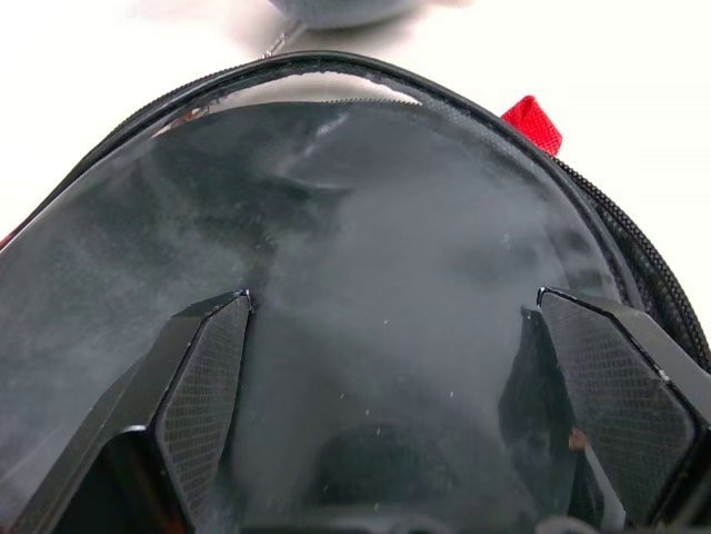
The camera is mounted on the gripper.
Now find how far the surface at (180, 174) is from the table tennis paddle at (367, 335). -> 2.8 inches.
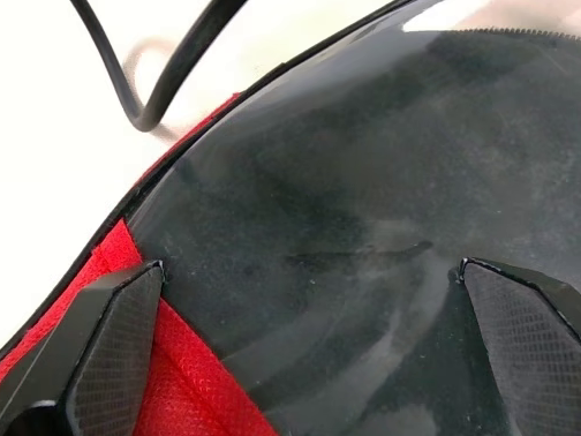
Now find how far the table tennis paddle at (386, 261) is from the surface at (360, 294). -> 0.4 inches.
